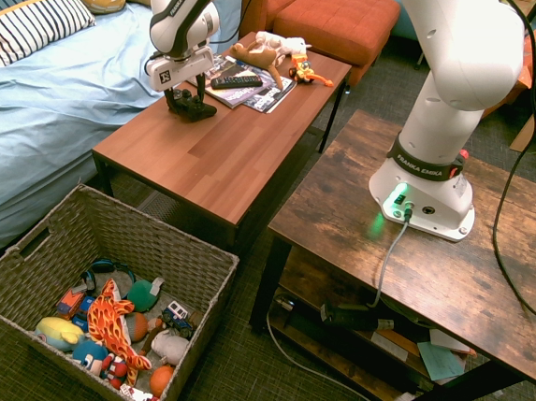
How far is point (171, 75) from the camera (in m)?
0.99
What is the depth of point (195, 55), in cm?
100.7
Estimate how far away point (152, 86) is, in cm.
98.7
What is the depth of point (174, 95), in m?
1.04
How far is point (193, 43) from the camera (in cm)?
83.4
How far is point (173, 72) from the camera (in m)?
0.99
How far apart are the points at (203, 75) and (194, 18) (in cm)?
32.3
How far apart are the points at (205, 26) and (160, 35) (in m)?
0.11
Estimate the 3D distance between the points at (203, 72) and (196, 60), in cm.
4.8
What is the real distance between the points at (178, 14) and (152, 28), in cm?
8.6
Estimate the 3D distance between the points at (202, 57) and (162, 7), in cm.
19.1
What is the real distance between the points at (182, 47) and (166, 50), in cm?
3.9
